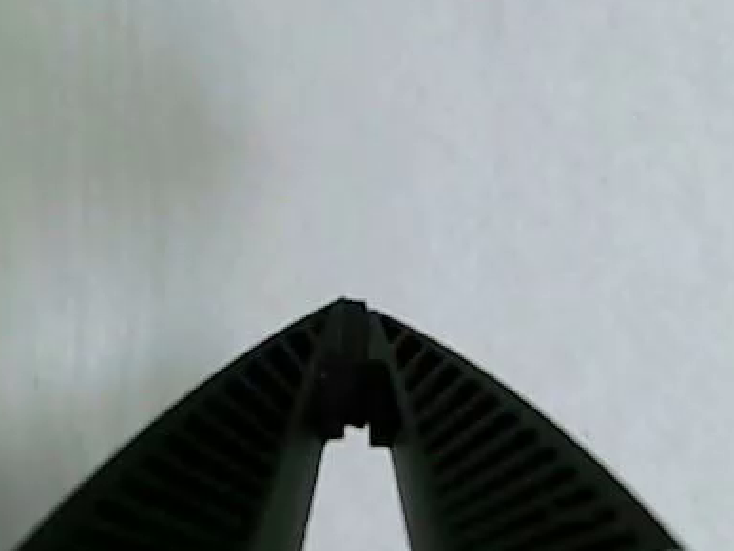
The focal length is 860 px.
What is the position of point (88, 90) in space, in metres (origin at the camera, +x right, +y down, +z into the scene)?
(-0.053, -0.036, 0.166)

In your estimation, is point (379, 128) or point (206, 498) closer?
point (206, 498)

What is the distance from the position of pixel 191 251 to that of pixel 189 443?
75 mm

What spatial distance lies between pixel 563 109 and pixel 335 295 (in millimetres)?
57

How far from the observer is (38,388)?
177 millimetres

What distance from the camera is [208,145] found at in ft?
0.545

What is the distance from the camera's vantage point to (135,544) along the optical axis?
0.088m

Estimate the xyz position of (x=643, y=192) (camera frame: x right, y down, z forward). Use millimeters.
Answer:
(53, -16, 163)

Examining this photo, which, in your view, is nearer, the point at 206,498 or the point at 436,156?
the point at 206,498

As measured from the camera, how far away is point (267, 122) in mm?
165

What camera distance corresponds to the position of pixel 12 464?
18.1cm

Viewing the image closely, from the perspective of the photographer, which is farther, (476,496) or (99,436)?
(99,436)

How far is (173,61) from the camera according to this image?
164 millimetres

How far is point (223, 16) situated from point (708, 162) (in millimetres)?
97

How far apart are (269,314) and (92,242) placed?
0.037 metres

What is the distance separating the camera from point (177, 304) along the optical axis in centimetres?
17.3

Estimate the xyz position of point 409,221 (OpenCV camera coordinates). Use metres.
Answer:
(0.008, -0.011, 0.167)

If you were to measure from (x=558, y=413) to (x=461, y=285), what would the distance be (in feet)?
0.106

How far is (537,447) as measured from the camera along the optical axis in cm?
10.0

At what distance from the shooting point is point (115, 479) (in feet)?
0.314

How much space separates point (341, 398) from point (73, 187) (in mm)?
81
